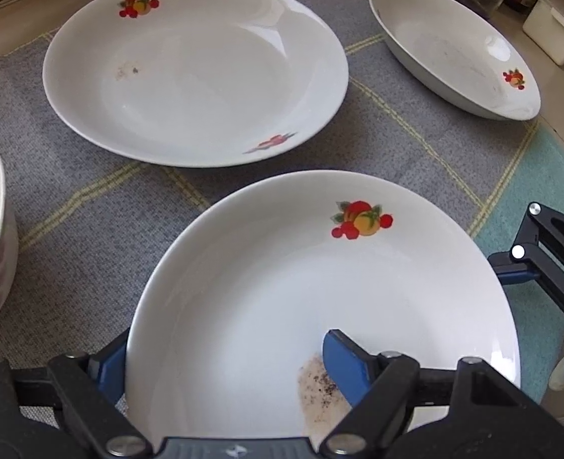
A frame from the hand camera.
distance camera to the surface at x=406, y=346 - 16.4 cm.
farther from viewpoint the surface at x=312, y=322 vs the surface at x=186, y=447 - The surface at x=312, y=322.
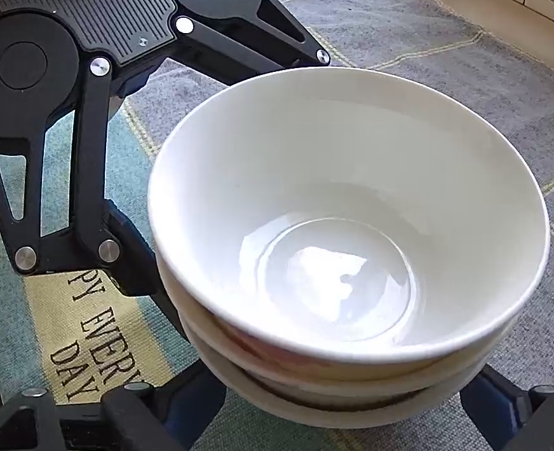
distance camera to the surface at x=317, y=34 - 35.9 cm.
farther from viewpoint the surface at x=552, y=70 vs the surface at x=392, y=83 - The surface at x=552, y=70.
